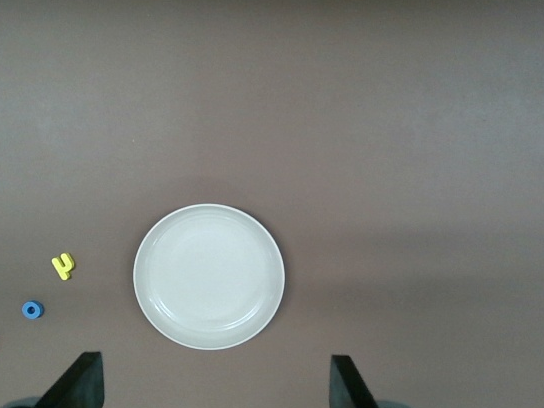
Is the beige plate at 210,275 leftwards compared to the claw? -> yep
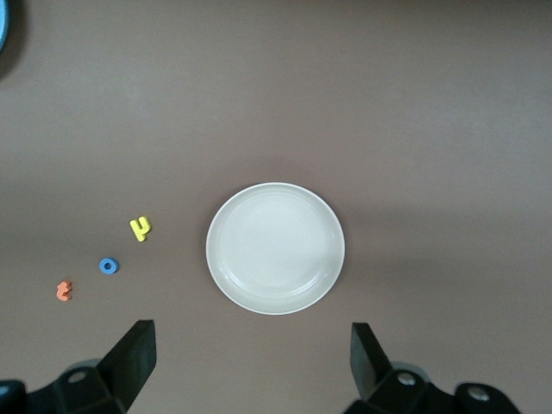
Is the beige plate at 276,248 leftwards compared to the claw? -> nope
